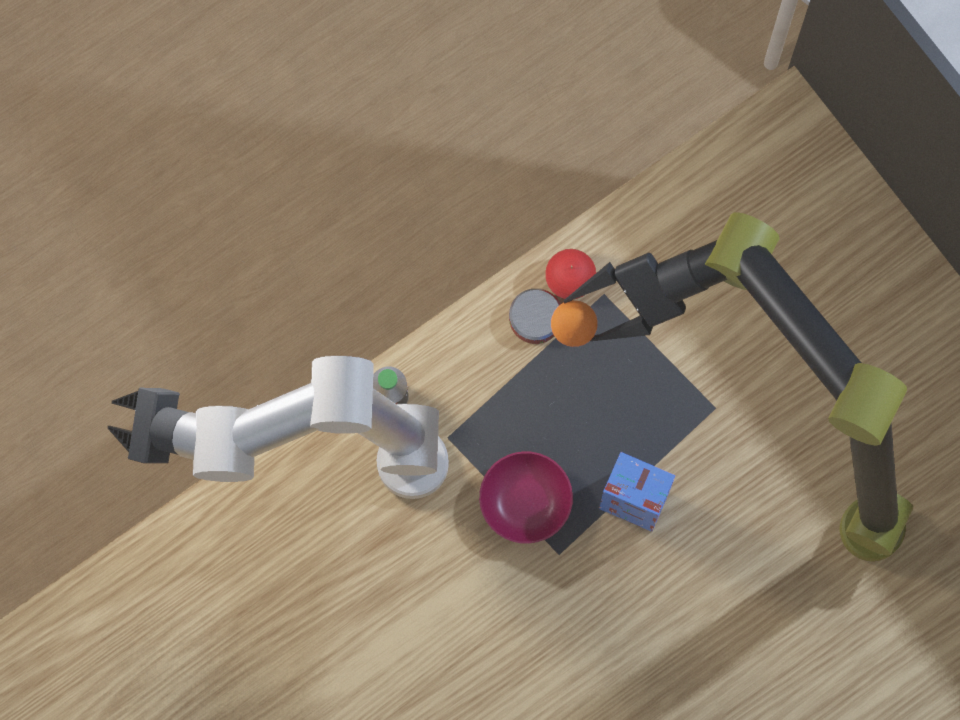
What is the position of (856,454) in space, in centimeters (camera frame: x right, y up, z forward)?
(52.0, -13.1, 376.6)

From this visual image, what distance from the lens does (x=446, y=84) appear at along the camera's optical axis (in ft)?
17.45

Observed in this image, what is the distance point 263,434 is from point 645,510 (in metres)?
0.65

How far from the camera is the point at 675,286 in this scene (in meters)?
3.86

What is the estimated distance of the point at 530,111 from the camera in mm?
5307

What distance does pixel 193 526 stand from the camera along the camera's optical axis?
4.28 metres

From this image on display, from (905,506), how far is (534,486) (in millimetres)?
579

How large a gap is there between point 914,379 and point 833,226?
280 millimetres

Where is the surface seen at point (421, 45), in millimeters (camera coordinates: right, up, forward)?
(-115, 616, 5338)

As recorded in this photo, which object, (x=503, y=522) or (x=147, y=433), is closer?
(x=147, y=433)

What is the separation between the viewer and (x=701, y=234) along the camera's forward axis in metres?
4.39

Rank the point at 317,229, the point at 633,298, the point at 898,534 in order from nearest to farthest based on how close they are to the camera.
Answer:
the point at 633,298
the point at 898,534
the point at 317,229

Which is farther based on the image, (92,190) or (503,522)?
(92,190)

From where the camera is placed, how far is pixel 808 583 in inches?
167.63

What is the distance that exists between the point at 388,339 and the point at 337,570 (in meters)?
1.01

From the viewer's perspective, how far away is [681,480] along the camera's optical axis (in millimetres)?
4295

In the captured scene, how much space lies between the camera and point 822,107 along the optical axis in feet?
14.55

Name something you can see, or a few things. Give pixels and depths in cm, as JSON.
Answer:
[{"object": "bowl", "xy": [525, 497], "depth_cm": 428.5}, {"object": "can", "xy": [533, 315], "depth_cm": 432.0}]
